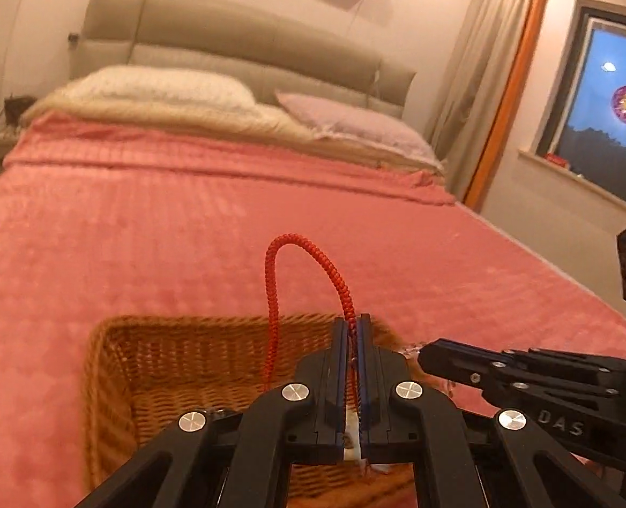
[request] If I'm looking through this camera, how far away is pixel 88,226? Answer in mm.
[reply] 439 millimetres.
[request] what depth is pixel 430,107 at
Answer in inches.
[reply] 84.1 inches.
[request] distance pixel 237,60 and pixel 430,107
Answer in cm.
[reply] 146.1 centimetres.
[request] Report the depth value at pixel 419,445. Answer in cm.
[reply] 6.4 centimetres.
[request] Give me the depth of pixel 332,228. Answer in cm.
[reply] 69.9 centimetres.
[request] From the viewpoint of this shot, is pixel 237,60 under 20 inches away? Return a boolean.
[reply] False
